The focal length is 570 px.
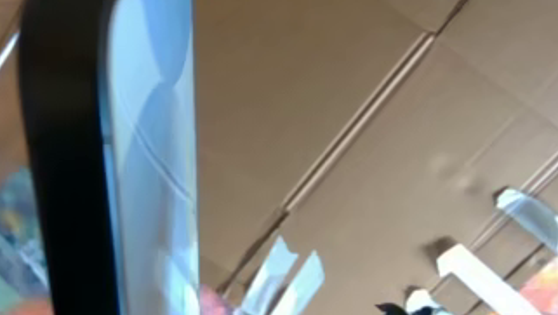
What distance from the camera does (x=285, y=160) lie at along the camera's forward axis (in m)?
1.008

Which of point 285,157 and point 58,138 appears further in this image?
point 285,157

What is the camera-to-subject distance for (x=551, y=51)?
0.938m

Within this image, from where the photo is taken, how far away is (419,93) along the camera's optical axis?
96.5 cm

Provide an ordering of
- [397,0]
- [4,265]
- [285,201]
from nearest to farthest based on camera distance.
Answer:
[397,0] < [285,201] < [4,265]

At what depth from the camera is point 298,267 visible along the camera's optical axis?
109.7cm

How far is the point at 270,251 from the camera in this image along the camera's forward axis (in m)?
1.081

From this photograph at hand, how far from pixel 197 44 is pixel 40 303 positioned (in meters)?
0.651

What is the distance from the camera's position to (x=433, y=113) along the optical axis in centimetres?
97.9

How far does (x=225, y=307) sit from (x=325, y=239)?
0.254 metres

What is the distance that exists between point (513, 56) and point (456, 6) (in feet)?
0.414

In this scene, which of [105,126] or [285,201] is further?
[285,201]

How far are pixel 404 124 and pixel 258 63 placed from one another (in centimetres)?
26.9

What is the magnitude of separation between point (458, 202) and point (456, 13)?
1.094 feet

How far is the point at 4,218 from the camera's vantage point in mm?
1065

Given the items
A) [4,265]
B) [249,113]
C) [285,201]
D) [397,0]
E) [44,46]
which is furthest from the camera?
[4,265]

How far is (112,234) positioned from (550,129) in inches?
41.11

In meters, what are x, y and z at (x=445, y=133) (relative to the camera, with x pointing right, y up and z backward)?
(0.278, 0.041, -0.993)

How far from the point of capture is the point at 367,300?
1128mm

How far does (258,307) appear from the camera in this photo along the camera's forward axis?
3.728 feet

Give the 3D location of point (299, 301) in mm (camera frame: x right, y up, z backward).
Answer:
(38, -284, -1129)

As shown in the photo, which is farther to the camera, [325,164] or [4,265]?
[4,265]

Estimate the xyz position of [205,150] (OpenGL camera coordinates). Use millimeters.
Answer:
(-131, 12, -995)
